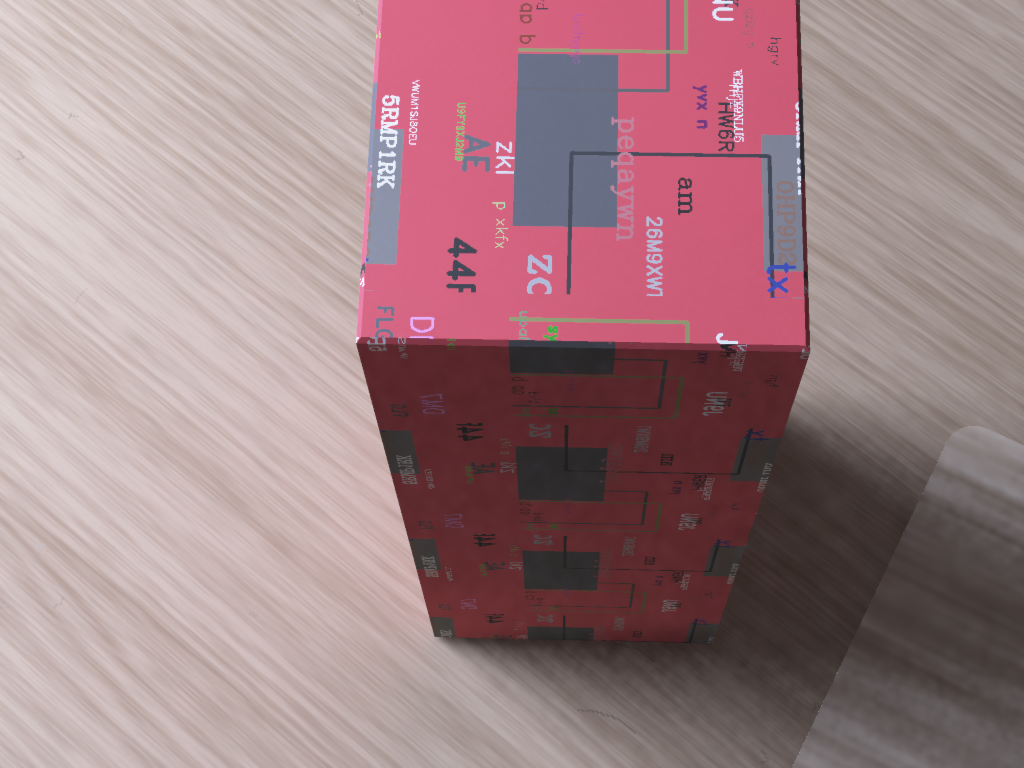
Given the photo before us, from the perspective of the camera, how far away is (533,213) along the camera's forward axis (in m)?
0.294

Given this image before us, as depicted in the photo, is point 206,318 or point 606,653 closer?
point 606,653

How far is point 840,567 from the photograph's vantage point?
18.69 inches

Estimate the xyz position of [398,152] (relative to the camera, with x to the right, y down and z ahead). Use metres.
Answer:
(-0.018, -0.037, 0.299)

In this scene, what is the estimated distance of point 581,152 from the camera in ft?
0.978

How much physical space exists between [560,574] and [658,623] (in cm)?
4.9

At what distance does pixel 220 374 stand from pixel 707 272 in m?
0.236

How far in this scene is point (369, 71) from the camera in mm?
531

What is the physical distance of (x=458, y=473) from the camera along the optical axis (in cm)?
34.6

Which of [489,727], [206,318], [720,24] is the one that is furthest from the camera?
[206,318]

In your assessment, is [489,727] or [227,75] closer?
[489,727]

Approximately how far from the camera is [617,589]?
16.58 inches

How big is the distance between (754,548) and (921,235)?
102 millimetres

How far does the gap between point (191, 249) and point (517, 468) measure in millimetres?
199

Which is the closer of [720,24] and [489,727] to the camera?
[720,24]

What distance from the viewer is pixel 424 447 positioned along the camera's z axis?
1.093 feet

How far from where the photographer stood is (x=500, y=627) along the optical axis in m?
0.458

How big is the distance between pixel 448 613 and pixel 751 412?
0.509ft

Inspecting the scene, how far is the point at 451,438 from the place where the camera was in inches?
12.91

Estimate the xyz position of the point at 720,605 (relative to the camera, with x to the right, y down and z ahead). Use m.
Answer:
(0.049, 0.052, 0.432)

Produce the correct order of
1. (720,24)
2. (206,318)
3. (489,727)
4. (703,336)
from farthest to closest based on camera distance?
(206,318), (489,727), (720,24), (703,336)

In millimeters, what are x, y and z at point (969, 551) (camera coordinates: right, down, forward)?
(117, 43, 475)

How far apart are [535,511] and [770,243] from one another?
0.316 ft
